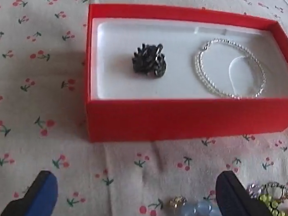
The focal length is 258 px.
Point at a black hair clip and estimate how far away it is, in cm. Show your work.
Position in the image: (148, 61)
Edge pixels: (132, 60), (165, 60)
Size in the image = 165 - 132 = 33 px
Actual size ~ 2.3 cm
Distance = focal length * actual size / size in the image = 258 * 2.3 / 33 = 18.0 cm
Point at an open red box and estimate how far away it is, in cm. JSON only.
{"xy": [187, 119], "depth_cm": 17.1}
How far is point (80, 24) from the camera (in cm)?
24.3
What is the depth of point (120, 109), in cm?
15.3
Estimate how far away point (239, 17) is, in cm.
20.8
